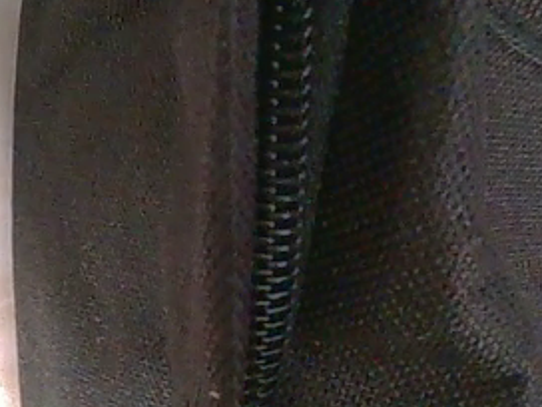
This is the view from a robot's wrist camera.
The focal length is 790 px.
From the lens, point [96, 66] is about 13.5 centimeters away.
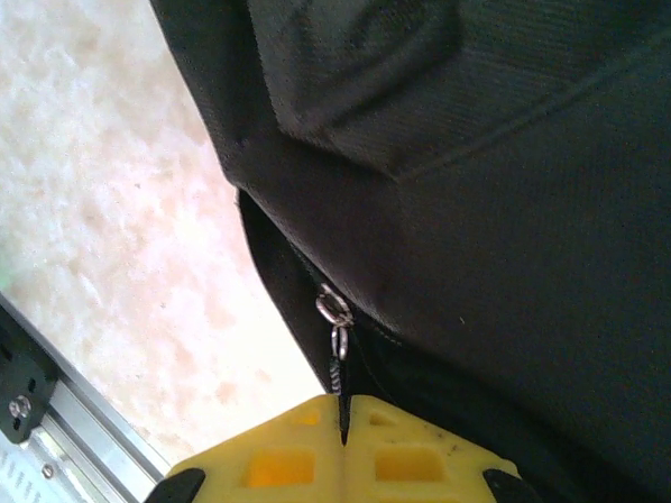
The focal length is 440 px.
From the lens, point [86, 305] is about 29.4 centimeters away.
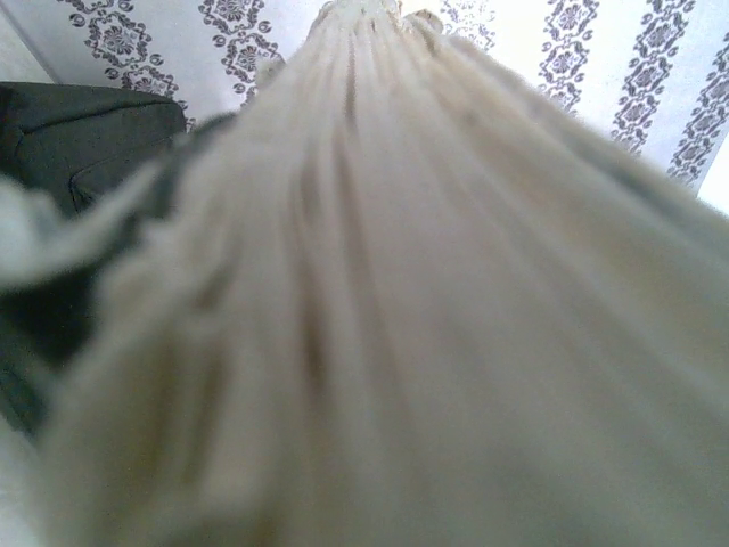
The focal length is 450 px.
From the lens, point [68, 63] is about 50.2 centimeters away.
